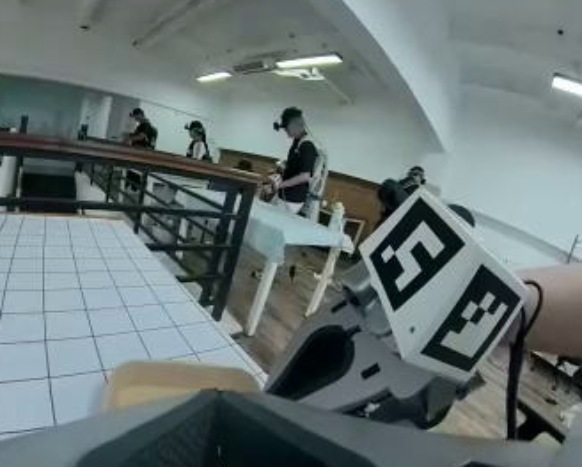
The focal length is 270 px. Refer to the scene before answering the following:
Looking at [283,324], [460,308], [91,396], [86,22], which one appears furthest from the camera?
[86,22]

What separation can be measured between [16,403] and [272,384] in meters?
0.273

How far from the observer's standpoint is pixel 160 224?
6.980 feet

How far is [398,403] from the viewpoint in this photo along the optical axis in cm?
16.2

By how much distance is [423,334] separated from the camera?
0.129 metres

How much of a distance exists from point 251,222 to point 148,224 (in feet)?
4.327

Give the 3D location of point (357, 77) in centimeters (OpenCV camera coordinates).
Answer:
(132.3, -285.0, 479.7)

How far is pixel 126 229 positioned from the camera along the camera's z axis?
726 mm

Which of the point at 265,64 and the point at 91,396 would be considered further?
the point at 265,64

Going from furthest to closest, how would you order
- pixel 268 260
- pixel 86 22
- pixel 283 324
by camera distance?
pixel 86 22
pixel 283 324
pixel 268 260

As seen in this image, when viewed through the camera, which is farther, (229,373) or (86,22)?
(86,22)

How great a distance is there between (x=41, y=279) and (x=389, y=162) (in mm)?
4939

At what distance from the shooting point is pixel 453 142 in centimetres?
395.2

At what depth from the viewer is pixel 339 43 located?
150.53 inches

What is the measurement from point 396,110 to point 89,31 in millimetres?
5997

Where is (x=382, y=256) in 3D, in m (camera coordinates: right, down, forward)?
(0.061, 0.015, 0.183)

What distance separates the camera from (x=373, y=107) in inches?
186.23

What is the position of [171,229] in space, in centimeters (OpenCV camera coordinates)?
(-94.6, -4.1, 200.2)

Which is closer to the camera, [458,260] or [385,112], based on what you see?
[458,260]

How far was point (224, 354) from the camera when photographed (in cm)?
38.3

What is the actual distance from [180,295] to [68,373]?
0.912 ft

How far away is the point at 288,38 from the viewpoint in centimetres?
412.1

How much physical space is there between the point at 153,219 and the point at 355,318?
2.376 metres
